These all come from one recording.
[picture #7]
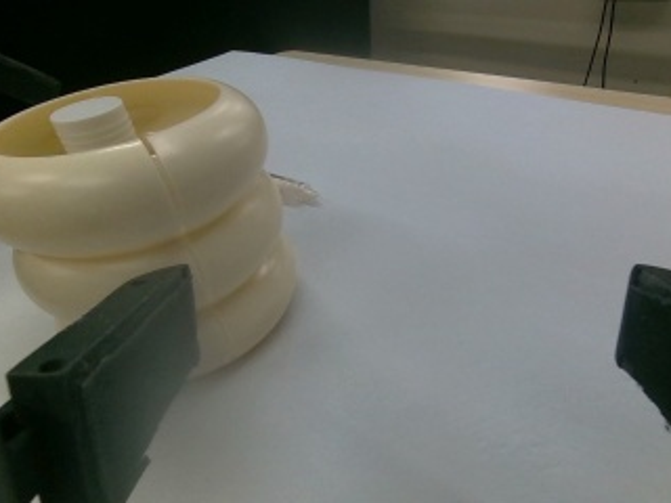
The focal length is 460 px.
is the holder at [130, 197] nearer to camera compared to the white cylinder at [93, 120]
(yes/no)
Yes
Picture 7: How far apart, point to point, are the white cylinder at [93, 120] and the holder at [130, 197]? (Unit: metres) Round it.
~0.06 m
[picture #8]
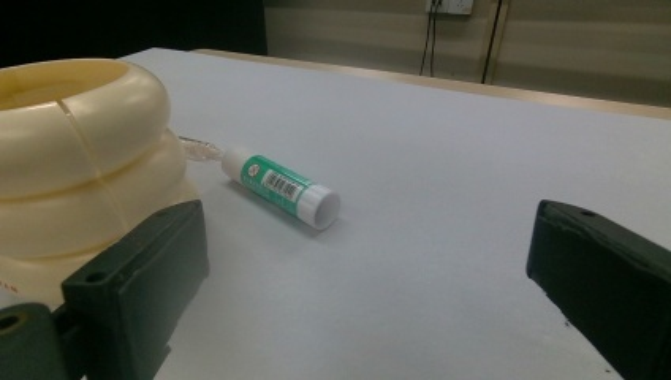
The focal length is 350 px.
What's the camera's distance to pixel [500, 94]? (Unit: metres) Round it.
~0.44 m
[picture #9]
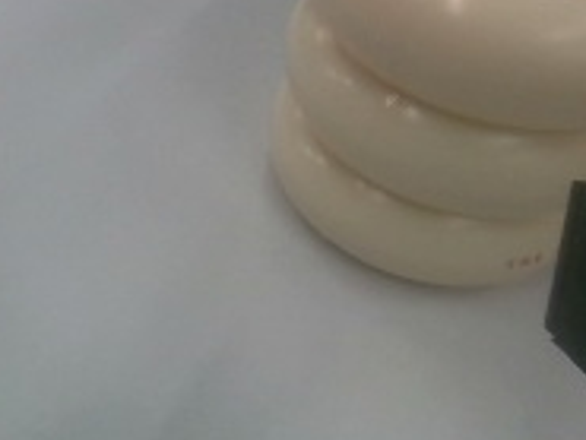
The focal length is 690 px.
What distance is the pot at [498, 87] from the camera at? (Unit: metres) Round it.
~0.16 m
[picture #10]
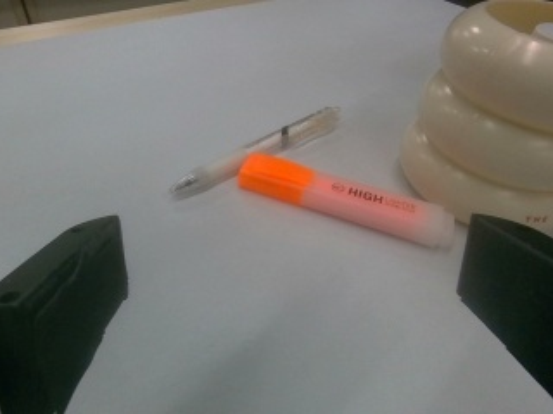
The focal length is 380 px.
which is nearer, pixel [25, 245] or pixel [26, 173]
Pixel [25, 245]
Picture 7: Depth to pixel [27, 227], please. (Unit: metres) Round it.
~0.14 m
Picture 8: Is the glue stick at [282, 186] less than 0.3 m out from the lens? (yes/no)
Yes
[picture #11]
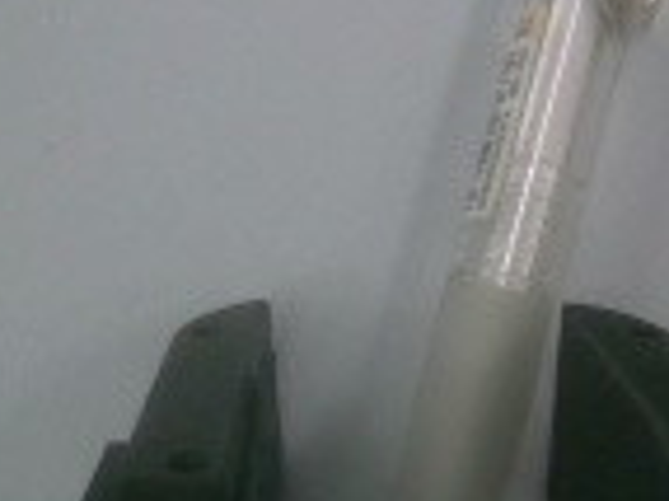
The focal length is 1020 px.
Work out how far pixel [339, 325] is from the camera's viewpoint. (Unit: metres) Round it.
~0.11 m
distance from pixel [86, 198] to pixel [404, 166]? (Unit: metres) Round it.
~0.04 m
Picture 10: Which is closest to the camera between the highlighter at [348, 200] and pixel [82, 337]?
Pixel [82, 337]
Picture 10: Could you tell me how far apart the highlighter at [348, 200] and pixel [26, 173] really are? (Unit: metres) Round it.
~0.19 m
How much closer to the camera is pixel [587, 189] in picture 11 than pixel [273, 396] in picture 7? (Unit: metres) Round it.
0.07 m
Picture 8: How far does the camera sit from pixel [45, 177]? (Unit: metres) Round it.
~0.13 m
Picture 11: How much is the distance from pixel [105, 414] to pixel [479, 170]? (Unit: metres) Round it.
~0.05 m
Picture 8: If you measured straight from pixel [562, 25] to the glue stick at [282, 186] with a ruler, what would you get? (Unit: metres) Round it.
~1.46 m
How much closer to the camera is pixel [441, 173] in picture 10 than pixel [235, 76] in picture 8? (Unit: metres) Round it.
0.26 m
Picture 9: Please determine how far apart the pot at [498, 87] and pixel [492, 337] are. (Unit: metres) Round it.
~0.09 m
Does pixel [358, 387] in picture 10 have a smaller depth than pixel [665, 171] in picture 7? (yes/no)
Yes
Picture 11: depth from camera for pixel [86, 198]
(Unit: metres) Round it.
~0.12 m
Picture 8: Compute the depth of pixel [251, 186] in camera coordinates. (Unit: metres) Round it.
~0.23 m
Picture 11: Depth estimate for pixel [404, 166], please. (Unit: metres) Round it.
~0.12 m
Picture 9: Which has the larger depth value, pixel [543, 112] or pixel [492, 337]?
Pixel [492, 337]
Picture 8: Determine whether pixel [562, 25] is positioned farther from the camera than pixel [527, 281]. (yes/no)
Yes
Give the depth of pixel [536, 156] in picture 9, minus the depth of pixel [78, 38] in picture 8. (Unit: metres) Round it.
-0.66 m
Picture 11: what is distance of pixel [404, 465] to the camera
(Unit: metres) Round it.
~0.11 m
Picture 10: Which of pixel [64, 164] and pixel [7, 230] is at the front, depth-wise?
Pixel [7, 230]
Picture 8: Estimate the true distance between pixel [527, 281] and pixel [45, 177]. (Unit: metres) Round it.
~0.22 m
